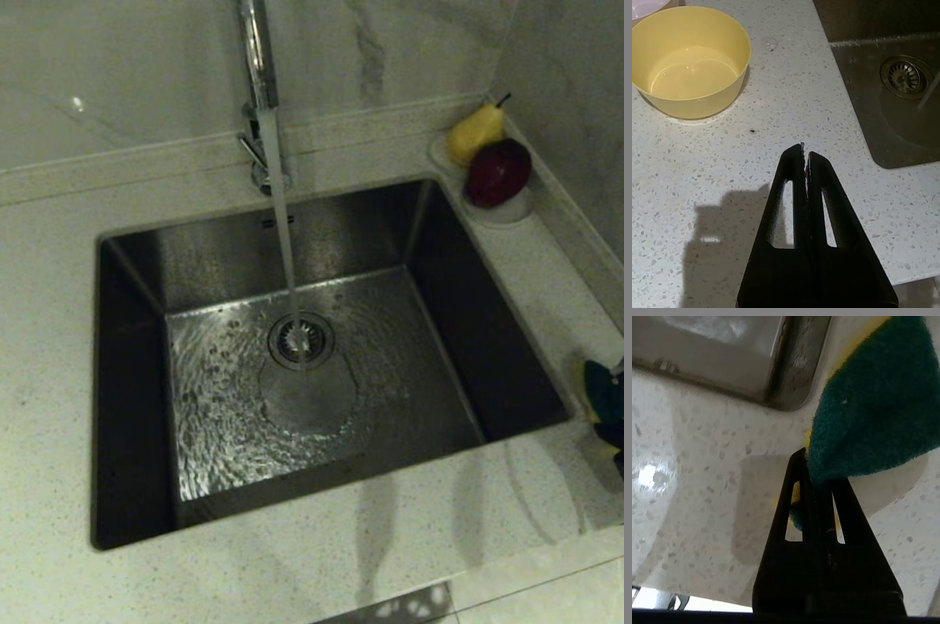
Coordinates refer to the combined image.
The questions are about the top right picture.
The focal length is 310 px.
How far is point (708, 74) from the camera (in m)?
0.333
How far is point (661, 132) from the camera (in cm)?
30.2
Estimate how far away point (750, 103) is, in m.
0.324
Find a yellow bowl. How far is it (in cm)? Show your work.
Location: (687, 62)
Edge pixels: (648, 16), (733, 101)
Size in the image = √((733 − 648)² + (101 − 16)²) = 120 px
Real size ≈ 12.1 cm
Depth = focal length × real size / size in the image = 310 × 12.1 / 120 = 31.3 cm
